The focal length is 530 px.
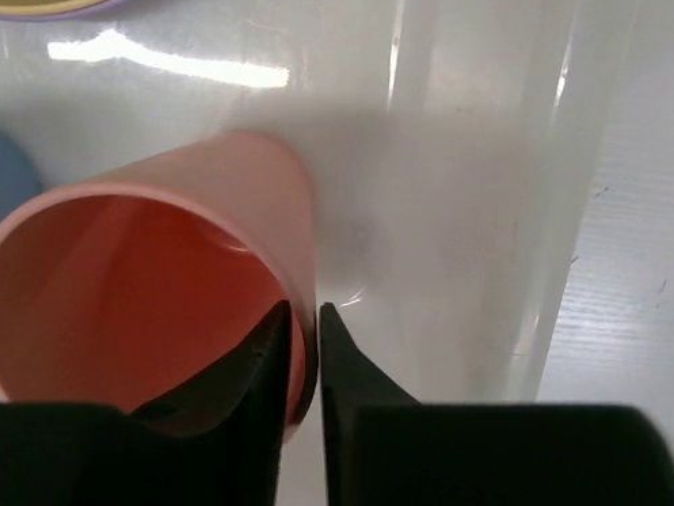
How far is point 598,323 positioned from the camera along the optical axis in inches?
10.55

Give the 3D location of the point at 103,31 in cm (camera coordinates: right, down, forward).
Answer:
(-9.9, -9.4, 22.0)

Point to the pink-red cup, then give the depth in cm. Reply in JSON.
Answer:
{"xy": [137, 276], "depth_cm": 19.3}

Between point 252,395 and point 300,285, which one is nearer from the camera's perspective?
point 252,395

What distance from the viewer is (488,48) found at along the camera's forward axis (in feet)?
0.72

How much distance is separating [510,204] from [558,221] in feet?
0.08

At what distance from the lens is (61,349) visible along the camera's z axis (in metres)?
0.15

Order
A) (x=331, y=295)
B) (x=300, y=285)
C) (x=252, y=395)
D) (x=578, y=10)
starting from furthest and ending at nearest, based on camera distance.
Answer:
(x=331, y=295)
(x=578, y=10)
(x=300, y=285)
(x=252, y=395)

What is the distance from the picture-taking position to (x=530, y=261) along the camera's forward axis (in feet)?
0.84

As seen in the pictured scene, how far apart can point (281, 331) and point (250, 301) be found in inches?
4.05

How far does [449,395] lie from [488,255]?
0.272 ft

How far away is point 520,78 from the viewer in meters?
0.22

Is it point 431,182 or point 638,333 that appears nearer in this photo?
point 431,182

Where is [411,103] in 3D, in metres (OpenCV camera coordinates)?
(0.032, -0.064, 0.229)

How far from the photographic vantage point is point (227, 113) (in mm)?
233

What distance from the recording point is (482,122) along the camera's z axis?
231 millimetres

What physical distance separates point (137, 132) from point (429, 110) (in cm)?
13.0

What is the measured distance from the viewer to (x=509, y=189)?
24.3 cm
